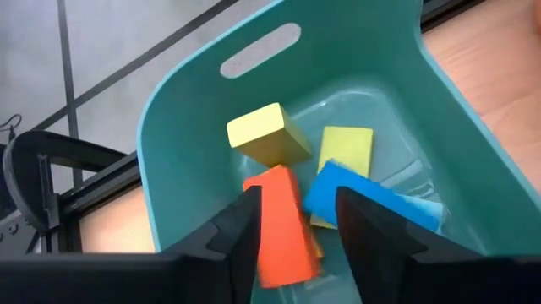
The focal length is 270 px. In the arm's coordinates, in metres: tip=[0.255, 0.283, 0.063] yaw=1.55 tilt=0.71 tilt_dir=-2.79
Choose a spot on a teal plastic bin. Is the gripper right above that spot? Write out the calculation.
Teal plastic bin: pixel (195, 111)
Where the gripper would land: (314, 211)
Offset right in the image ~ -0.060 m
Offset up in the image ~ 0.056 m
Image right, in the arm's axes = (cos(yaw), sin(yaw)) = (cos(1.55), sin(1.55)) = (0.021, 1.000)
Image up, in the arm's axes = (-sin(yaw), cos(yaw)) = (-1.000, 0.021)
Move = offset right * image right + offset up * image up = -0.060 * (0.021, 1.000) + 0.056 * (-1.000, 0.021) = (-0.057, -0.059) m
Goal = tip + move = (0.255, 0.283) + (-0.057, -0.059) = (0.198, 0.224) m
Length of the move = sqrt((-0.057)**2 + (-0.059)**2) = 0.082 m
Lined up (within 0.02 m)? 0.082 >= 0.02, so no
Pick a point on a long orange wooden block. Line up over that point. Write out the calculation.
Long orange wooden block: pixel (283, 228)
Where the gripper would land: (314, 211)
Offset right in the image ~ -0.018 m
Offset up in the image ~ -0.008 m
Image right, in the arm's axes = (cos(yaw), sin(yaw)) = (cos(1.55), sin(1.55)) = (0.021, 1.000)
Image up, in the arm's axes = (-sin(yaw), cos(yaw)) = (-1.000, 0.021)
Move = offset right * image right + offset up * image up = -0.018 * (0.021, 1.000) + (-0.008) * (-1.000, 0.021) = (0.008, -0.018) m
Goal = tip + move = (0.255, 0.283) + (0.008, -0.018) = (0.263, 0.265) m
Length of the move = sqrt(0.008**2 + (-0.018)**2) = 0.01970 m
Lined up already (within 0.02 m)? 0.01970 < 0.02, so yes
